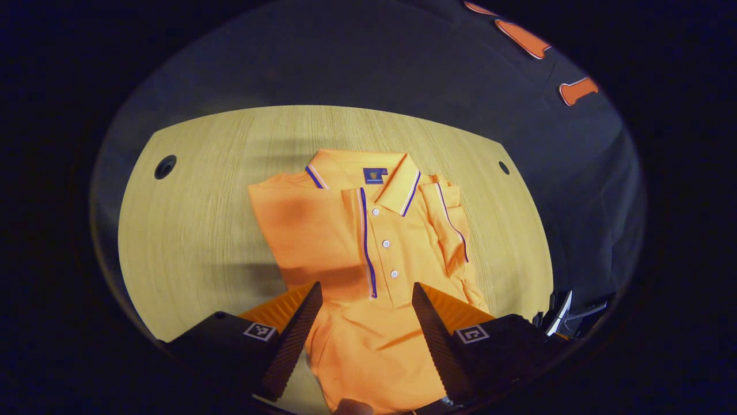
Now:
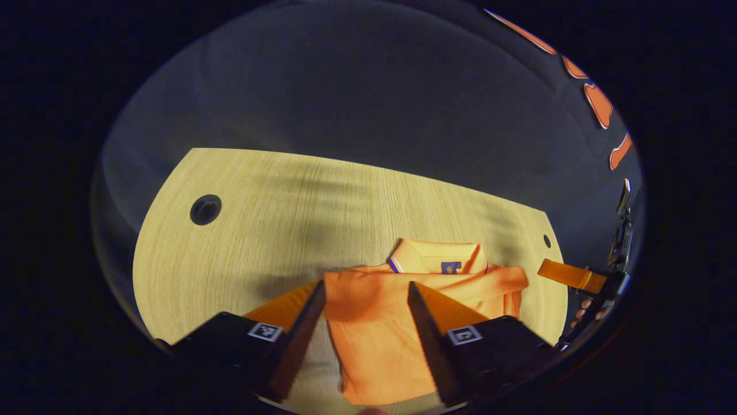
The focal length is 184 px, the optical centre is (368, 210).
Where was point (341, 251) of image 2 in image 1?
[266, 168]
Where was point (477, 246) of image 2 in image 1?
[404, 155]
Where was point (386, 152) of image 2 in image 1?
[307, 90]
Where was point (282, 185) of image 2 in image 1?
[223, 134]
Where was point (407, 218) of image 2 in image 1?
[328, 138]
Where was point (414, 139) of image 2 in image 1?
[326, 73]
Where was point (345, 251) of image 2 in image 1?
[269, 168]
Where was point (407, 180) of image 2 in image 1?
[332, 111]
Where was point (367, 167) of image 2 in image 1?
[294, 106]
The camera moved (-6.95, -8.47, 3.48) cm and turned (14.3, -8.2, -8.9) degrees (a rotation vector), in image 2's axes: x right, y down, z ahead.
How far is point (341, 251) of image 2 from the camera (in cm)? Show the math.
Same point in image 1: (266, 168)
Lens distortion: too large to triangulate
Depth ≈ 22.4 cm
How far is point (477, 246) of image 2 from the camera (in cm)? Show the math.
Same point in image 1: (404, 155)
Lens distortion: too large to triangulate
Depth ≈ 27.1 cm
